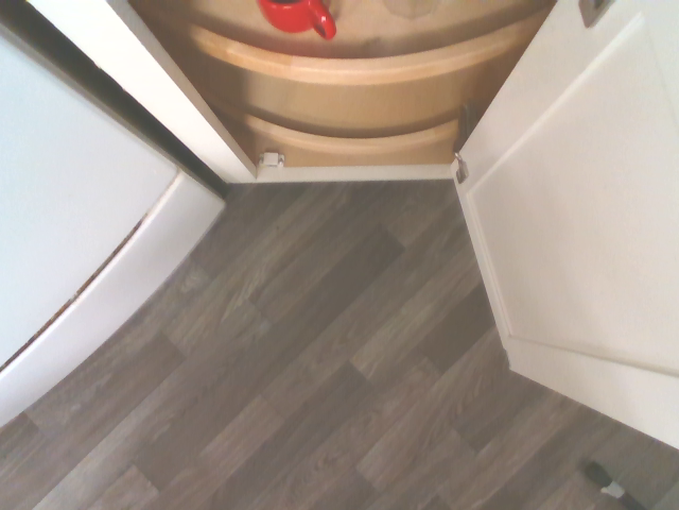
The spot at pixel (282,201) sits 1111 mm from the camera.
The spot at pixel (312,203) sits 1110 mm from the camera.
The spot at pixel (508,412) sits 1076 mm from the camera.
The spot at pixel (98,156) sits 639 mm from the camera.
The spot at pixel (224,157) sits 866 mm from the camera.
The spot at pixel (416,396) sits 1083 mm from the camera.
